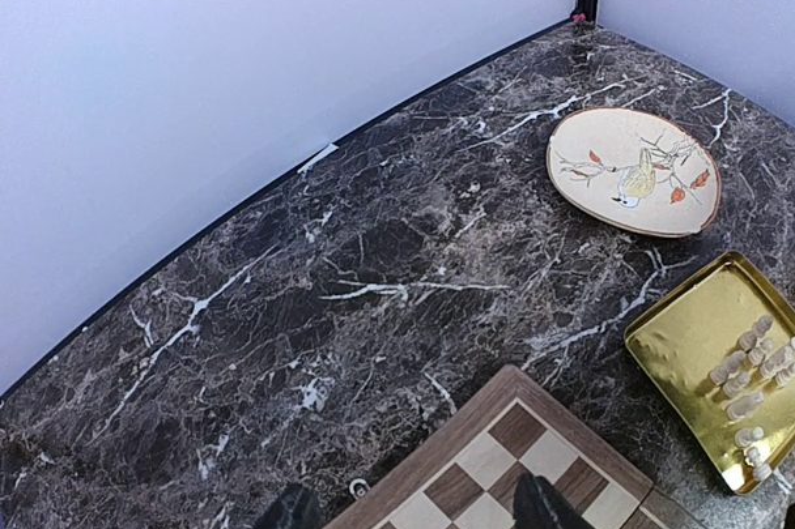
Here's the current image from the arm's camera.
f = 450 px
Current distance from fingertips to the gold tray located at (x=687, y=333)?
33.9 cm.
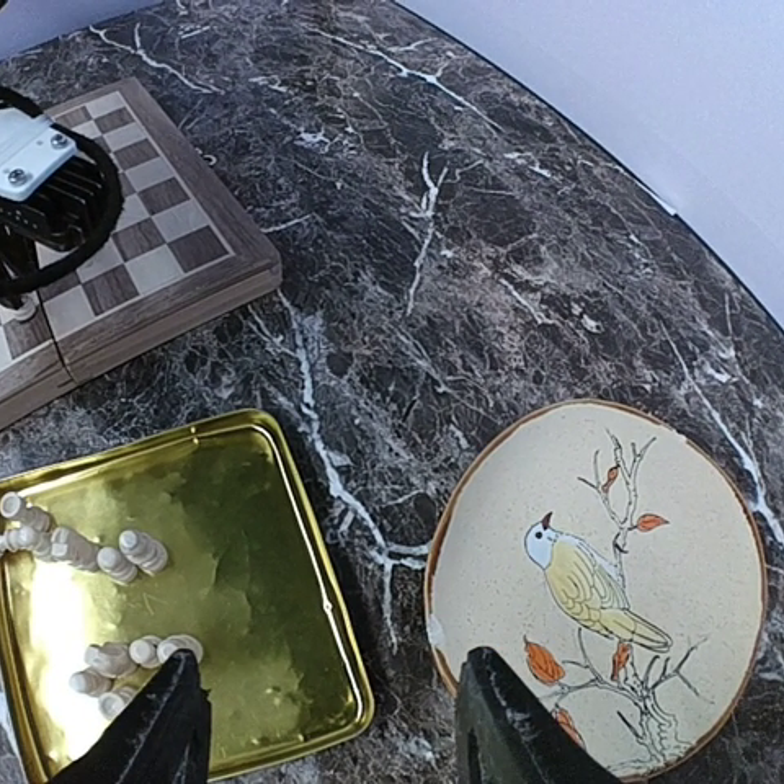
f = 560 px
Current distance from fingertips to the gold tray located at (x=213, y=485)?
20.0 cm.
